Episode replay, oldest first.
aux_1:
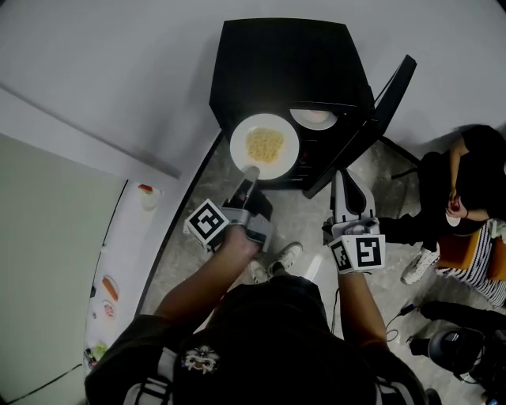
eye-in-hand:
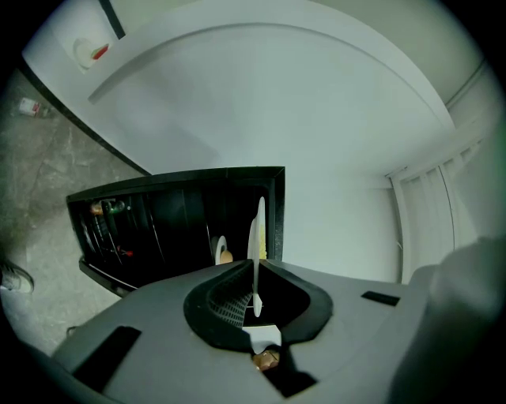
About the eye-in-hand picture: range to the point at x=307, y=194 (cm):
101.4
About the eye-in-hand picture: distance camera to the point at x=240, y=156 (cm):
76.0
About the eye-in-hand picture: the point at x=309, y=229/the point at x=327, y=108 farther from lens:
point at x=309, y=229
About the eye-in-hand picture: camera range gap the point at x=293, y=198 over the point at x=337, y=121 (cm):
53.6
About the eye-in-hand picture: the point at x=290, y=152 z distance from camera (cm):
73.9
